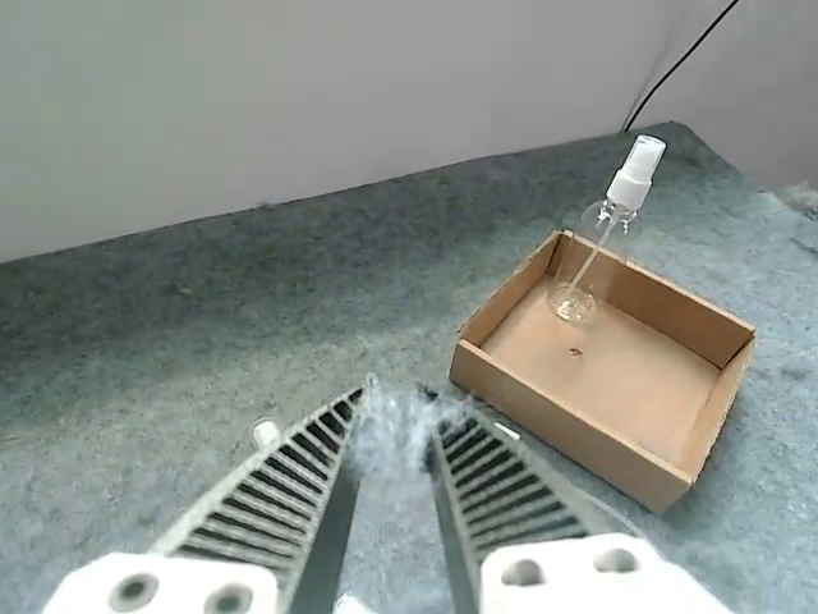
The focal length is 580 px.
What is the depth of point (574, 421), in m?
0.33
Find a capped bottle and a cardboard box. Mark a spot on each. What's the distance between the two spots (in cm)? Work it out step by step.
Capped bottle: at (614, 211), depth ≈ 37.3 cm
Cardboard box: at (563, 436), depth ≈ 34.8 cm
Offset in the image plane ≈ 14.5 cm
Depth offset = 37.3 − 34.8 = 2.5 cm
Distance = √(offset in the image plane² + depth offset²) = √(14.5² + 2.5²) = 14.7 cm
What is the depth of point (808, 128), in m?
0.90
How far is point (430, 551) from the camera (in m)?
0.31
